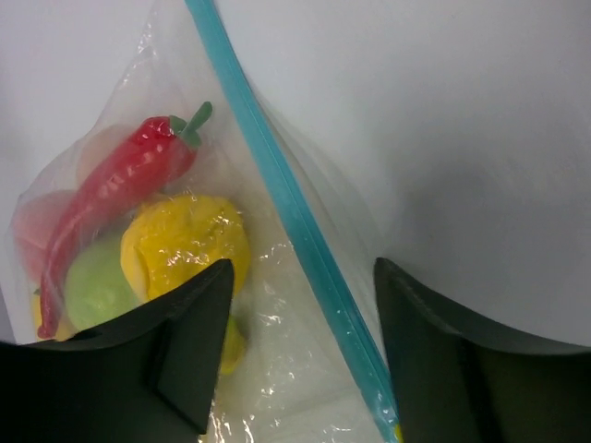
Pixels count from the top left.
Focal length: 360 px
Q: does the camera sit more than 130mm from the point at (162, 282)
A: yes
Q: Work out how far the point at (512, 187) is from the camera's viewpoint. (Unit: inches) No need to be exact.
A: around 5in
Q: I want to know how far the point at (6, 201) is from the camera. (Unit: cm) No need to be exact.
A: around 51cm
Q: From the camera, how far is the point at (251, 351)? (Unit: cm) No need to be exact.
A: around 21cm
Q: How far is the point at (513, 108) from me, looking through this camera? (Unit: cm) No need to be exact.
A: around 11cm
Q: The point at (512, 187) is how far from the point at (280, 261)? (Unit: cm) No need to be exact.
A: around 11cm
